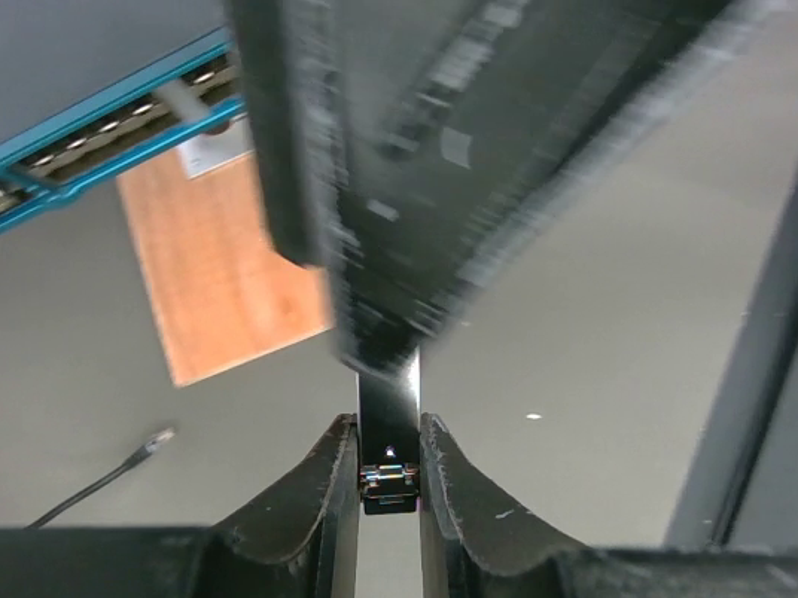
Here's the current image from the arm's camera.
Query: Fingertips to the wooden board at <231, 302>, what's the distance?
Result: It measures 0.371 metres.
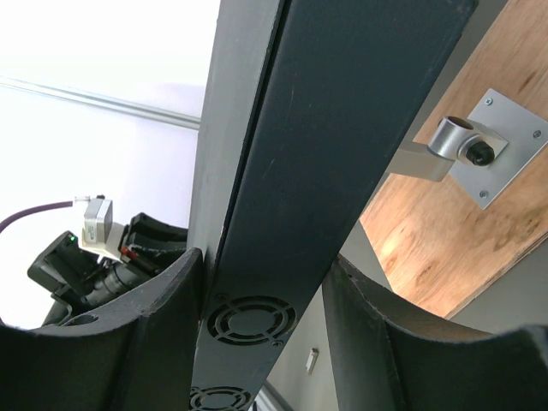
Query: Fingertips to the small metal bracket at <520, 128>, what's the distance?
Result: It measures 0.330 metres.
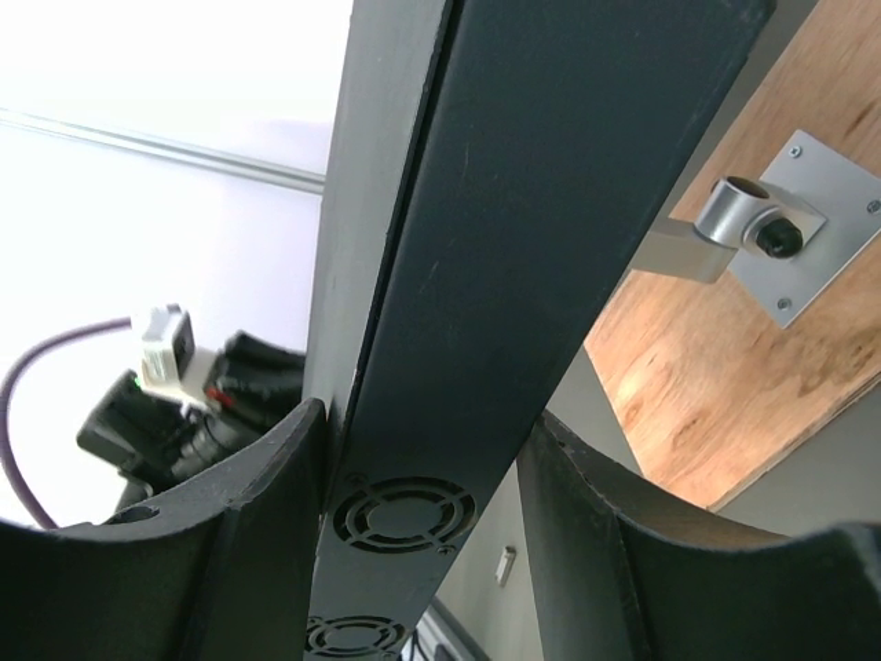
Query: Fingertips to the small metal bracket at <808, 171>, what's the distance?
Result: It measures 0.345 metres.
